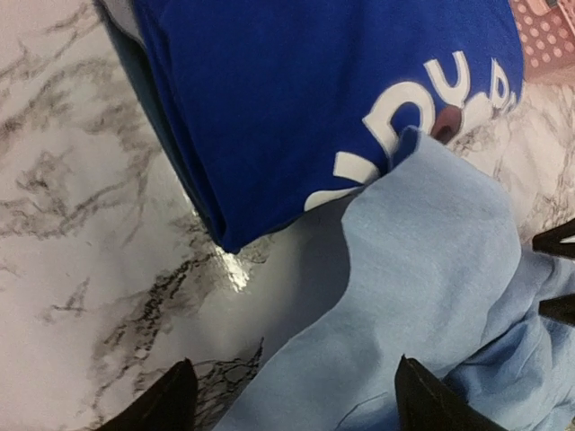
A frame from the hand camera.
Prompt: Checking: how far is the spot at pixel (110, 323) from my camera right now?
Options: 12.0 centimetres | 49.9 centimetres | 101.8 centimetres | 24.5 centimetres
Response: 12.0 centimetres

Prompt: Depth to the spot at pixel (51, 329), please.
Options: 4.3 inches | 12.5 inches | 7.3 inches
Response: 4.3 inches

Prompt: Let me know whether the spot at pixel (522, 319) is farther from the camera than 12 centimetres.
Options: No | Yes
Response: Yes

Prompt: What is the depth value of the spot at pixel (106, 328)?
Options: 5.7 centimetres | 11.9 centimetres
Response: 11.9 centimetres

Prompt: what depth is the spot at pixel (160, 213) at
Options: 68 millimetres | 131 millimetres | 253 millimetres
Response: 131 millimetres

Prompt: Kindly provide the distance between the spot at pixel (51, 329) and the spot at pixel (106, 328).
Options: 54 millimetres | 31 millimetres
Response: 31 millimetres

